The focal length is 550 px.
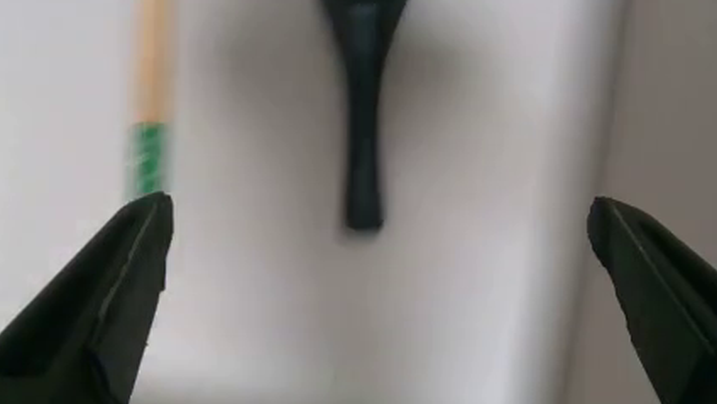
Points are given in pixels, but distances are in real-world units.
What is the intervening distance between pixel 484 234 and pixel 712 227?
0.114 metres

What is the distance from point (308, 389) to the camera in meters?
0.294

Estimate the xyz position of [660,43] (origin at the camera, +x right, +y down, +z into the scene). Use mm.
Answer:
(126, -66, 235)

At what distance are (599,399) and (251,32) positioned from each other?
0.805ft

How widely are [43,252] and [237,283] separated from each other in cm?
10.4

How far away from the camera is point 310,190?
11.43 inches

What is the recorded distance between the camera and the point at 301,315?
0.952ft

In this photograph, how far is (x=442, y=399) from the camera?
0.964 feet

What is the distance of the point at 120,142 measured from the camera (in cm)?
28.5

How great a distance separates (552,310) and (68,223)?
0.844 ft

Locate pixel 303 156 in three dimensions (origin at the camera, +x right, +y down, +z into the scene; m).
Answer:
(-0.029, -0.024, 0.290)

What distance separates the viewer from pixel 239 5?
0.282m

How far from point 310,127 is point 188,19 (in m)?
0.082

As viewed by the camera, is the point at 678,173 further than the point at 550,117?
No

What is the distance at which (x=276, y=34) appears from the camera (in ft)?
0.932

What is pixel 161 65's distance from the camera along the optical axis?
283 mm

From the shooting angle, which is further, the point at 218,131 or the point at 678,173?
the point at 218,131

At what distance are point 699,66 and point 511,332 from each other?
15.1cm

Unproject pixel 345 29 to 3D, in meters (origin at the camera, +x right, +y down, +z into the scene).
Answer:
(-0.007, -0.083, 0.269)

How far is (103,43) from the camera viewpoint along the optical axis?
0.928ft
